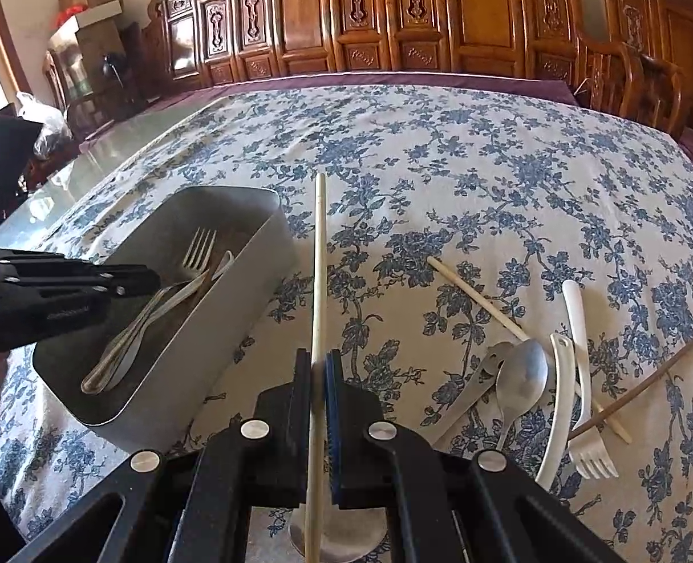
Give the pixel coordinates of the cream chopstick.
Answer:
[320,260]

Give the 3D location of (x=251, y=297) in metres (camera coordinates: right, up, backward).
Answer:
(-0.062, -0.011, -0.226)

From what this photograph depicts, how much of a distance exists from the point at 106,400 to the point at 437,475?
0.789 feet

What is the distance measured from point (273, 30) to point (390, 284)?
1.431 meters

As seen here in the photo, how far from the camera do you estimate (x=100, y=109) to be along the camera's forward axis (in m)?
1.316

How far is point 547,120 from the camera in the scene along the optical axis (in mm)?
426

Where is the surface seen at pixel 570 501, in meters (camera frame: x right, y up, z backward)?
(0.118, -0.112, -0.127)

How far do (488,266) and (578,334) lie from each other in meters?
0.086

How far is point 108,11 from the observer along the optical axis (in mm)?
1159

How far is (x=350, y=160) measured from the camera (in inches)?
15.08

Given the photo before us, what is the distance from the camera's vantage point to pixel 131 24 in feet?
4.446

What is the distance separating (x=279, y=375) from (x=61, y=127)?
1.997 meters

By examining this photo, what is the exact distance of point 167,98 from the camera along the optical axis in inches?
57.56

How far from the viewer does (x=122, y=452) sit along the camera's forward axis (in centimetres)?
17.3

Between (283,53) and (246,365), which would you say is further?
(283,53)

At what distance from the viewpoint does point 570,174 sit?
12.63 inches

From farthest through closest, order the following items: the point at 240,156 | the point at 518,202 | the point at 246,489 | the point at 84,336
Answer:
1. the point at 240,156
2. the point at 518,202
3. the point at 84,336
4. the point at 246,489

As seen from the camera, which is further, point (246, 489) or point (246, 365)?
point (246, 365)
